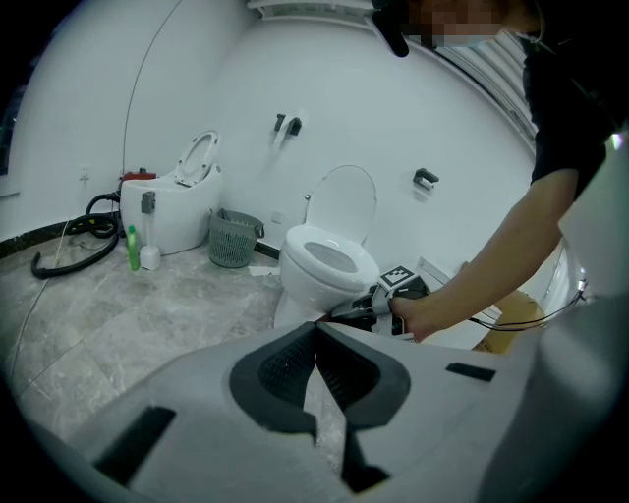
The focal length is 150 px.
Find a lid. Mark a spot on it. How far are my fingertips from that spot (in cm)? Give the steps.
Where the fingertips would meet: at (324, 320), depth ≈ 11.0 cm
Lid: at (341, 206), depth ≈ 76.7 cm
Ahead = object depth - fingertip depth = 76.7 - 11.0 = 65.7 cm
Right of the fingertips ≈ 13.5 cm
Down from the fingertips ≈ -29.8 cm
Total distance = √(ahead² + right² + down²) = √(65.7² + 13.5² + (-29.8)²) = 73.4 cm
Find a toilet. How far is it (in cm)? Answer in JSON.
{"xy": [326, 267], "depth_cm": 32.4}
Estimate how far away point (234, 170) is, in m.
1.080
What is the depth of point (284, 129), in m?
0.854
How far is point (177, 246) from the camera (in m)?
0.750
